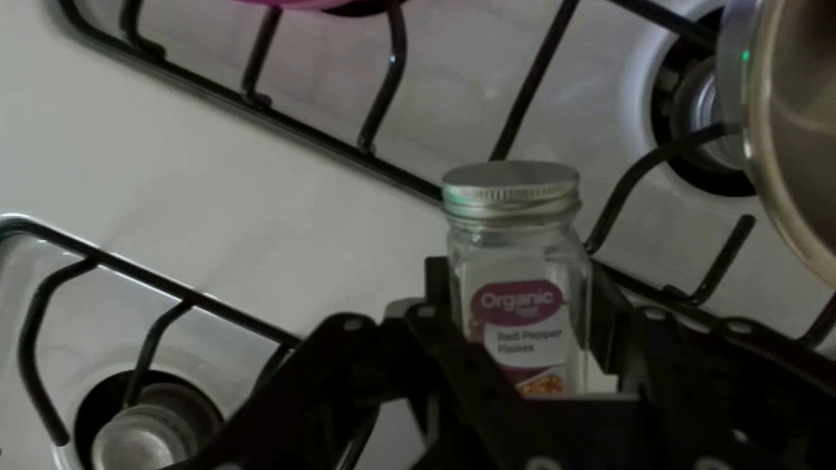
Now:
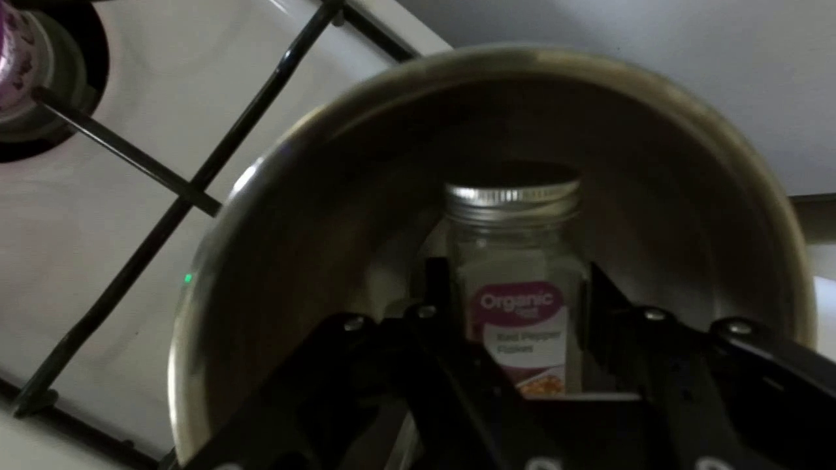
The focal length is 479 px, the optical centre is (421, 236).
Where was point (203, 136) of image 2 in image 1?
out of view
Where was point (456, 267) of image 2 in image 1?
moved
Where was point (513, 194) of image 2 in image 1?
moved
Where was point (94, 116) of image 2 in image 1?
out of view
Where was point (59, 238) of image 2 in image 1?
[435, 72]
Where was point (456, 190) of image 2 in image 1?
moved
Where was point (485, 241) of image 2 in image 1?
moved
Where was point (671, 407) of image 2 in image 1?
on the gripper
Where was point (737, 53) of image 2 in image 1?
out of view
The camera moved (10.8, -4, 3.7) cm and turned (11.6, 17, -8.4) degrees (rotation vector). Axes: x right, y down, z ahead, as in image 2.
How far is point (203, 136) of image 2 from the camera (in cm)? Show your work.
Match in image 1: out of view, so can't triangulate
Depth by eye ~ 23.5 cm
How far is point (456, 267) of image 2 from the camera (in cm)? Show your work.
Match in image 1: it moved, so can't triangulate
Depth by eye ~ 14.0 cm
